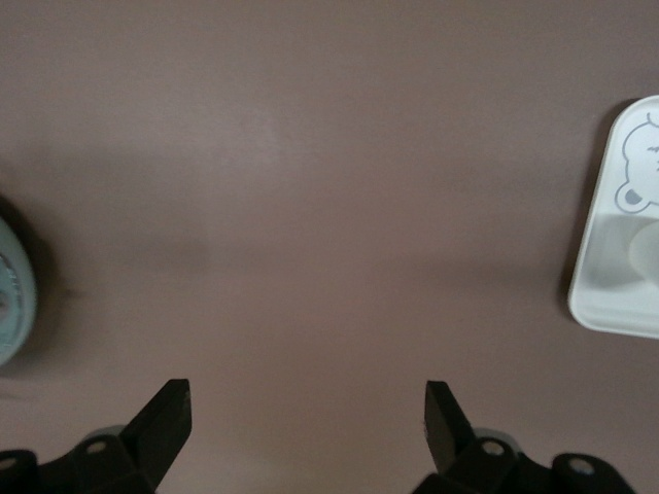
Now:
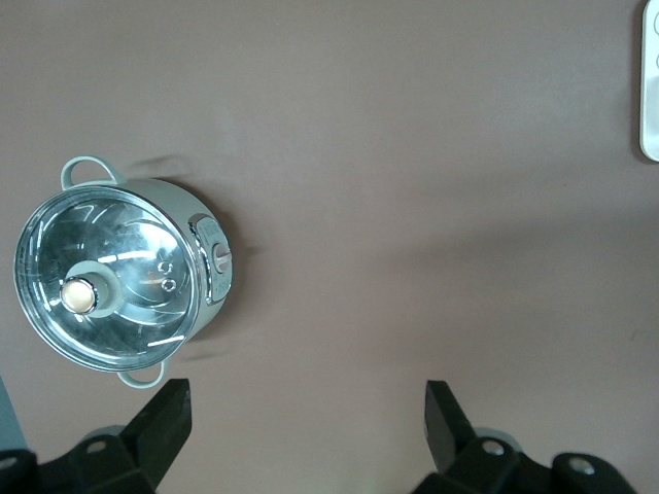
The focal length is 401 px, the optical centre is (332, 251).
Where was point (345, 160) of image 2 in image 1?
[191, 216]
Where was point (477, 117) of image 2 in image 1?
[365, 206]
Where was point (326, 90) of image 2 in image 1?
[181, 122]
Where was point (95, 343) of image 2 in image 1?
out of view
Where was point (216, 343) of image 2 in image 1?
[19, 386]
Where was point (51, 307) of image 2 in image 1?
out of view
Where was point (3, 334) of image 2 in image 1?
out of view
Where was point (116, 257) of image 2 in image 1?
out of view
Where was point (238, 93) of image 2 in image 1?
[73, 99]
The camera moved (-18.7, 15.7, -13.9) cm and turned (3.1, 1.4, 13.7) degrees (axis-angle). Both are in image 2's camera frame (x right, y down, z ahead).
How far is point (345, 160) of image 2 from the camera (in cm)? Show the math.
Match in image 1: (191, 216)
Lens distortion: small
Without the rotation = (191, 216) rotated by (-3.1, -1.4, -13.7) degrees = (178, 273)
Shift in x = 178 − 345 = -167 px
Pixels from centre = 178 − 332 = -154 px
Depth = (focal length × move right − pixels from centre × move ahead) ÷ shift = (401 × (-18.7) − (-154) × (-13.9)) ÷ (-167) = (-7498.7 − 2140.6) ÷ (-167) = -9639.3 ÷ (-167) = 57.7 cm
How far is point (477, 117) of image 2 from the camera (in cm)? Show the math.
Match in image 1: (365, 206)
Lens distortion: small
Without the rotation = (365, 206) rotated by (-3.1, -1.4, -13.7) degrees = (346, 222)
Shift in x = 346 − 477 = -131 px
Pixels from centre = 346 − 332 = 14 px
Depth = (focal length × move right − pixels from centre × move ahead) ÷ shift = (401 × (-18.7) − 14 × (-13.9)) ÷ (-131) = (-7498.7 − (-194.6)) ÷ (-131) = -7304.1 ÷ (-131) = 55.8 cm
